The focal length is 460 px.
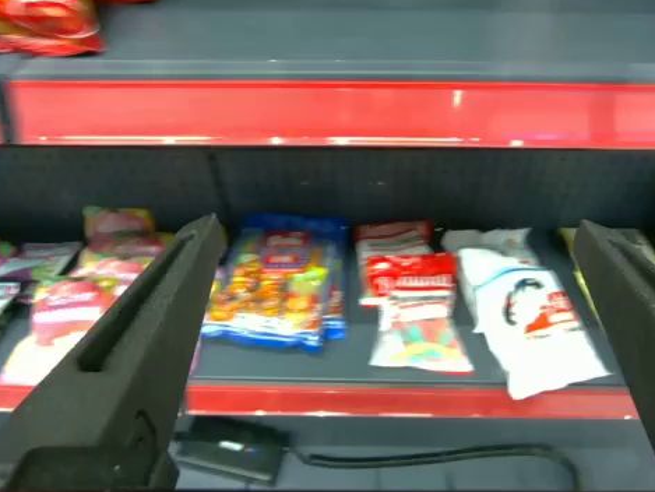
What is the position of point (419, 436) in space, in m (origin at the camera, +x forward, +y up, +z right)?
(0.742, -0.313, 0.152)

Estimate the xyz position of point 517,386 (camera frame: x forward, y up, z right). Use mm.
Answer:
(453, -143, 194)

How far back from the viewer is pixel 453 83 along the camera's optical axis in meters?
0.244

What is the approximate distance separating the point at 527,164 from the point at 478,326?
0.699 ft

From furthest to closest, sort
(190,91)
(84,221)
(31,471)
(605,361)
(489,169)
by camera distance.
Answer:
1. (84,221)
2. (489,169)
3. (605,361)
4. (190,91)
5. (31,471)

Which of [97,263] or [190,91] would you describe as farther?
[97,263]

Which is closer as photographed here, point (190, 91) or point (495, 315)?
point (190, 91)

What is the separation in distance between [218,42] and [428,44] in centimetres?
12.7

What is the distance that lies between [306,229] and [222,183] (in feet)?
0.396

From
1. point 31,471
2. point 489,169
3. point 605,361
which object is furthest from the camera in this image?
point 489,169

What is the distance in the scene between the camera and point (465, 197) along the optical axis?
1.958ft

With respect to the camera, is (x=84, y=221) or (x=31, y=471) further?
(x=84, y=221)

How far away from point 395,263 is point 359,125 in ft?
1.061

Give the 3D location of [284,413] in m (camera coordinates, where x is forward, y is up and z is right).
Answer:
(0.500, -0.180, -0.045)

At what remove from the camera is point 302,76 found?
251 mm

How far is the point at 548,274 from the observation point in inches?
20.01

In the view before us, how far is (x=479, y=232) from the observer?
23.68 inches

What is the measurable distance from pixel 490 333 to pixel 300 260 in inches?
9.35

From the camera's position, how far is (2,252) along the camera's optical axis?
25.88 inches

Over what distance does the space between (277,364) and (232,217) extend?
0.226m

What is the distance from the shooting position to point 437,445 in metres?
0.732

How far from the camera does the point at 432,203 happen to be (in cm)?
60.5

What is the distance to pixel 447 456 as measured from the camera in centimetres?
72.2
